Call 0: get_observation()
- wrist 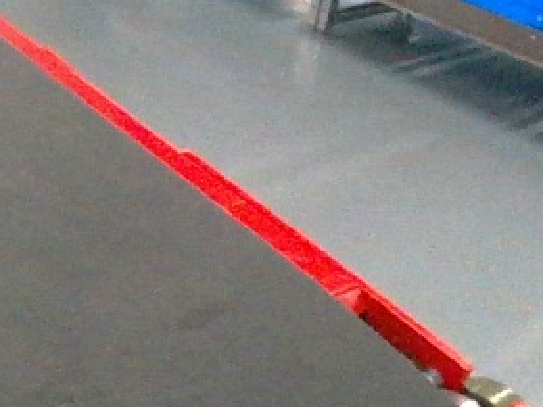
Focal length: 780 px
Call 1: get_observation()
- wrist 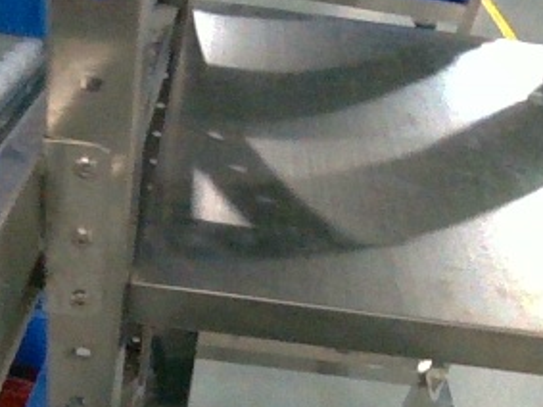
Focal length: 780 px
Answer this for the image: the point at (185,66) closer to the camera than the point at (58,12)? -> no
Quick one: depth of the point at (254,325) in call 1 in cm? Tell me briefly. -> About 54.7 centimeters from the camera.
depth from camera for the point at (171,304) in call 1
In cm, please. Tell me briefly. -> I'd estimate 53.9 centimeters.
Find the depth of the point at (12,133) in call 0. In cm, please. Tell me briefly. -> About 71.4 centimeters.
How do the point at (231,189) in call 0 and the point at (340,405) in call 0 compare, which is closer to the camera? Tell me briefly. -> The point at (340,405) in call 0 is nearer the lens.
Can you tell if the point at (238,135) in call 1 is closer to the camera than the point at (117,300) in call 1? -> no
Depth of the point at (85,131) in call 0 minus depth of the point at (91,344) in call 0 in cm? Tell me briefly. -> 25.3 centimeters behind.
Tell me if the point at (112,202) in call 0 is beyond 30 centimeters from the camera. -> yes
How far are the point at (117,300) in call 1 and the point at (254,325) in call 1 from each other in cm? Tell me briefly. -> Best guess: 10.4 centimeters.
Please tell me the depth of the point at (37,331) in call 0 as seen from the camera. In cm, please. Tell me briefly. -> Close to 48.8 centimeters.
